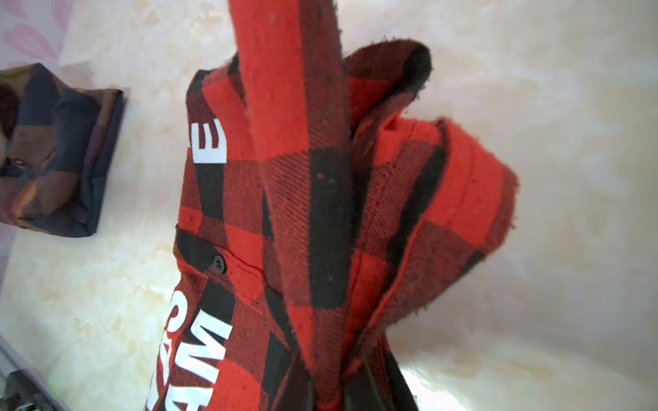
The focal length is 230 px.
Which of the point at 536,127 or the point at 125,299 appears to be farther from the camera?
the point at 125,299

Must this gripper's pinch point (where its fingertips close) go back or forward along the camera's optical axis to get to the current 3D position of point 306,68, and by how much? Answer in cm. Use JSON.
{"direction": "back", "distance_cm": 3.6}

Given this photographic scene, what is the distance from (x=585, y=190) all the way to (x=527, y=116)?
50 millimetres

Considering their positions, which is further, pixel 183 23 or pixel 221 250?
pixel 183 23

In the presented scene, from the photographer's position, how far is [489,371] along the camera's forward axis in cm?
13.6

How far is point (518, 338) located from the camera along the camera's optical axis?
0.435ft

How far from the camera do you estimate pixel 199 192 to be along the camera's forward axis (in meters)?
0.17

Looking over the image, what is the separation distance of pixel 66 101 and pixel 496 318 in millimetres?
492

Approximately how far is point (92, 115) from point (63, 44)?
272 mm

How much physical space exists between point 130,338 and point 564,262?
0.39m

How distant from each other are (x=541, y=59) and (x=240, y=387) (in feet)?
0.92

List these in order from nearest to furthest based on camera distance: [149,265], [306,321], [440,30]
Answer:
[306,321]
[440,30]
[149,265]

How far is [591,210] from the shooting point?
127mm

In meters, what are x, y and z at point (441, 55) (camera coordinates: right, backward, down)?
(0.084, -0.168, -0.102)

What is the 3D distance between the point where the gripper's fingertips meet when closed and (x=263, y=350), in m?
0.08

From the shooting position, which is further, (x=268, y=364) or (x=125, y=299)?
(x=125, y=299)

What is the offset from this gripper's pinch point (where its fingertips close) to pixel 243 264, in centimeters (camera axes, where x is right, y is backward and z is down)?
(-5.5, -6.1, -1.3)

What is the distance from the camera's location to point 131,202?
28.8cm

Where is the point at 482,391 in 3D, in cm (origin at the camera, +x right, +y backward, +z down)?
(9.2, -13.6, 10.3)

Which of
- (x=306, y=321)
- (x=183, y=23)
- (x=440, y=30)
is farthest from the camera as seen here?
(x=183, y=23)

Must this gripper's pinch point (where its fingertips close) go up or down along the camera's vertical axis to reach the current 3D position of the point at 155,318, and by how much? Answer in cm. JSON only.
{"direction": "down", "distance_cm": 6.3}

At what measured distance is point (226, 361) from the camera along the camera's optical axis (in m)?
0.17

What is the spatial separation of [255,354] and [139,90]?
35.3 centimetres

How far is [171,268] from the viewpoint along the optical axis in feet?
0.81

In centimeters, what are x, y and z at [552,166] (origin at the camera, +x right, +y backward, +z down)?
(13.3, -13.6, -2.2)

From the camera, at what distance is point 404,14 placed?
18.3 centimetres

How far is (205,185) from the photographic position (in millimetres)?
169
